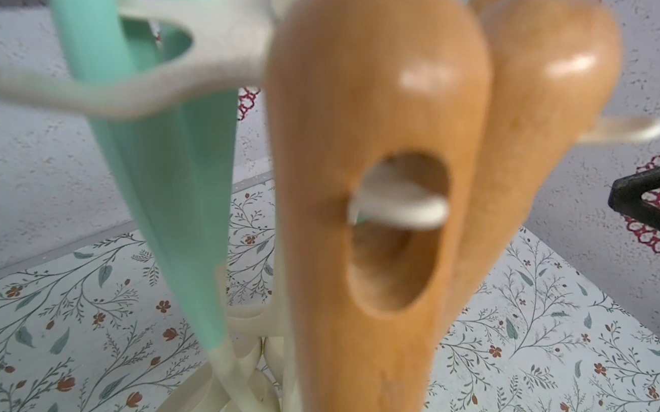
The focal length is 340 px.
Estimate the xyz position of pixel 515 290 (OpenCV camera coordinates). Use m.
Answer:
(0.302, 0.130, 0.511)

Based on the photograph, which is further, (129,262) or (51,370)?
(129,262)

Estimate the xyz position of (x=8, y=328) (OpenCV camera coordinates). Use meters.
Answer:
(-0.366, 0.135, 0.418)

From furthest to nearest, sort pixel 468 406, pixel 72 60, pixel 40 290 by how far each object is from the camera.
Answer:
pixel 40 290, pixel 468 406, pixel 72 60

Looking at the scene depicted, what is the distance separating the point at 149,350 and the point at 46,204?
0.769ft

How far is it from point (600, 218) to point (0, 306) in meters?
0.889

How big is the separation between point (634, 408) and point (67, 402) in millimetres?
695

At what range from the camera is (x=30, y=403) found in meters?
0.366

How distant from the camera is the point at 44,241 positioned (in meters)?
0.506

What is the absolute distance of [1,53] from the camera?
382mm

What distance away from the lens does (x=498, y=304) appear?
0.490 metres

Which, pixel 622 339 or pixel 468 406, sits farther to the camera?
pixel 622 339

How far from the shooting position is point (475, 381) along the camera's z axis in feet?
1.332

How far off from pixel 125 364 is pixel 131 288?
9.7cm

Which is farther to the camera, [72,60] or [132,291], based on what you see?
[132,291]

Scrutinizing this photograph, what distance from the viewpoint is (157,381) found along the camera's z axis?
0.388 m

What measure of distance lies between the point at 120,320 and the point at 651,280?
81.4 cm

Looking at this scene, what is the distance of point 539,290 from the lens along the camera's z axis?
0.516m

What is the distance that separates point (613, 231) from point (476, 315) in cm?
31.7

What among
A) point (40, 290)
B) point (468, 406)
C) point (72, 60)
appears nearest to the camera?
point (72, 60)

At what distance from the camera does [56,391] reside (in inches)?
14.79

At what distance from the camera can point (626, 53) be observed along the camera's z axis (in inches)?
18.63

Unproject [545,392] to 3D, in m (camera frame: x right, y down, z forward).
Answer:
(0.287, 0.234, 0.403)
